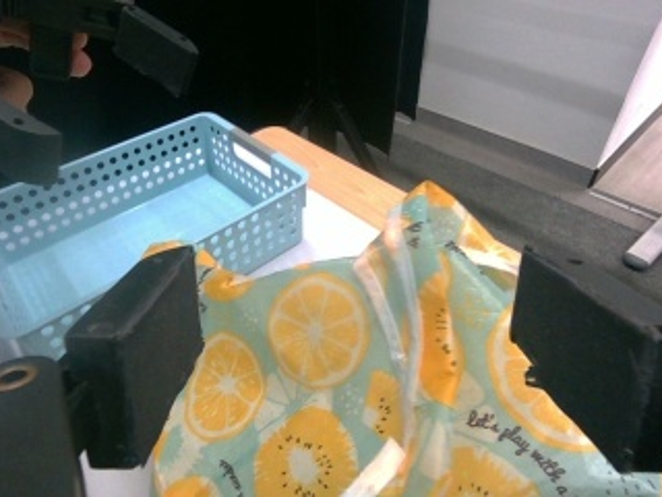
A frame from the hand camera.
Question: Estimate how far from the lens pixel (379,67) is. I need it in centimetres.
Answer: About 137 centimeters.

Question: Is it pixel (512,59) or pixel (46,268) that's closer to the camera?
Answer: Pixel (46,268).

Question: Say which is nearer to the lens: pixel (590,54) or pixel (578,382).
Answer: Pixel (578,382).

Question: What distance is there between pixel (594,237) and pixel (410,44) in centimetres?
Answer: About 101 centimeters.

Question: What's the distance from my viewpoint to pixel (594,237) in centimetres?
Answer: About 143 centimeters.

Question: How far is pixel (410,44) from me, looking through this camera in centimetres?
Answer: About 182 centimeters.

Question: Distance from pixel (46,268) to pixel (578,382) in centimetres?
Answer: About 53 centimeters.

